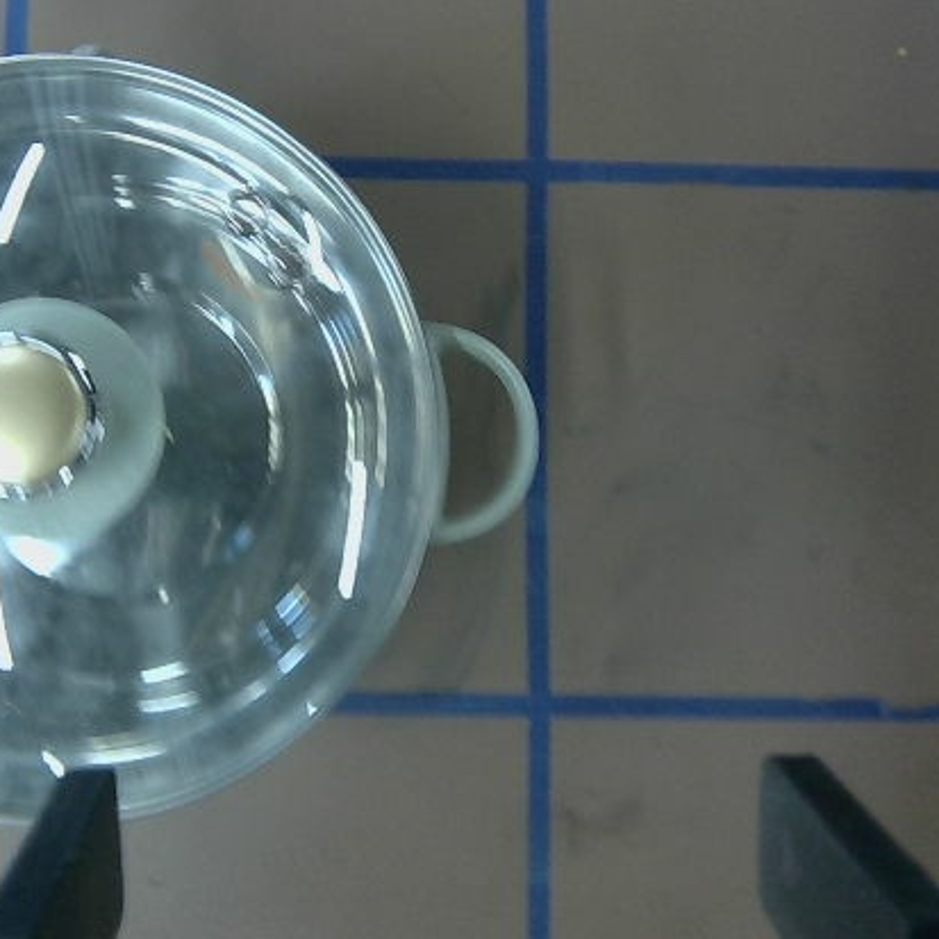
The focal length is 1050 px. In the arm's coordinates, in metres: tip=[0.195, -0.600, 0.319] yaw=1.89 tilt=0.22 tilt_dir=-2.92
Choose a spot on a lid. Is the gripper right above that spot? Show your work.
Lid: at (62, 428)
Where the gripper would land: (379, 639)
Error right in the image ≈ -0.089 m
Error up in the image ≈ 0.067 m
Image right, in the arm's axes = (cos(yaw), sin(yaw)) = (cos(1.89), sin(1.89)) = (-0.314, 0.949)
Image up, in the arm's axes = (-sin(yaw), cos(yaw)) = (-0.949, -0.314)
Move = error right × image right + error up × image up = -0.089 × (-0.314, 0.949) + 0.067 × (-0.949, -0.314) = (-0.036, -0.105) m
New position = tip + move = (0.195, -0.600) + (-0.036, -0.105) = (0.159, -0.705) m
Distance to move = √((-0.036)² + (-0.105)²) = 0.111 m
Lined up (within 0.02 m)? 0.111 ≥ 0.02, so no
